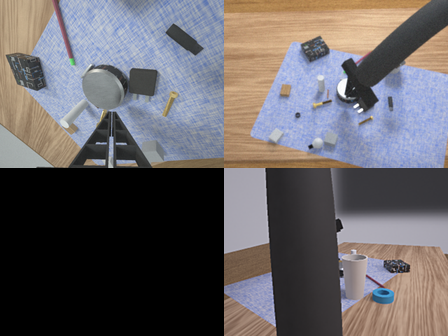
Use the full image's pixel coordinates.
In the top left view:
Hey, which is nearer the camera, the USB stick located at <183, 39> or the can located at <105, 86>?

the USB stick

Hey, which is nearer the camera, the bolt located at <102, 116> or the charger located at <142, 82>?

the charger

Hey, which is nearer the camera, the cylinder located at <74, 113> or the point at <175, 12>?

the point at <175, 12>

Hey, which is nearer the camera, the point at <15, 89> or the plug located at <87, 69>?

the plug located at <87, 69>

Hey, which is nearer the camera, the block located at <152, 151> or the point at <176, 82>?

the point at <176, 82>

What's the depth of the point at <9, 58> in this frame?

25.9 centimetres

